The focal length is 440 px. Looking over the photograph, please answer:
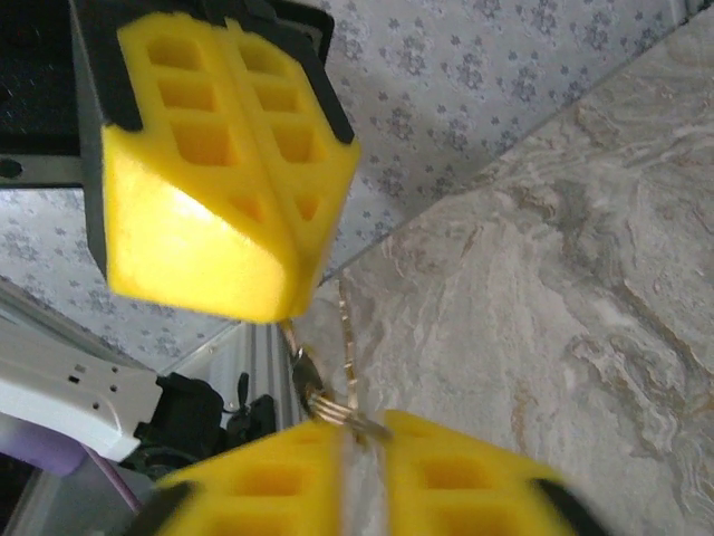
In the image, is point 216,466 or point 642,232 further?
point 642,232

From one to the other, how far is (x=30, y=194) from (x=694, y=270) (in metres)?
0.736

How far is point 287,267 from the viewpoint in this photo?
2.78 inches

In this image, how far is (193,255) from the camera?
73mm

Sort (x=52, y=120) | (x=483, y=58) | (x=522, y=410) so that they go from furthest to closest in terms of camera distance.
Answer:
(x=483, y=58) → (x=522, y=410) → (x=52, y=120)

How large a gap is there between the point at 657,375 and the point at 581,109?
377mm

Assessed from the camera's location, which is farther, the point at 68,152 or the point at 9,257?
the point at 9,257

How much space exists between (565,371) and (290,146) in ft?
1.068

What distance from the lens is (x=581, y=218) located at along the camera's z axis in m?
0.433

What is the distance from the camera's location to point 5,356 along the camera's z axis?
1.045 feet

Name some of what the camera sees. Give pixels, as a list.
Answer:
- small dark key (300, 369)

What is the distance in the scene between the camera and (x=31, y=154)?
4.62 inches

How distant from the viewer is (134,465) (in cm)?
36.1

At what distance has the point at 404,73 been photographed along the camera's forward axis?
57.7cm

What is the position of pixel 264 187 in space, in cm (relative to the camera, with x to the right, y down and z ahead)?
(-1.6, -1.4, 7.6)

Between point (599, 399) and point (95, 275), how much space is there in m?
0.661

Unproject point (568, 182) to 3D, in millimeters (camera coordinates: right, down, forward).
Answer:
(231, -94, 476)

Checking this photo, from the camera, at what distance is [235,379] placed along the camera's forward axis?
2.005ft
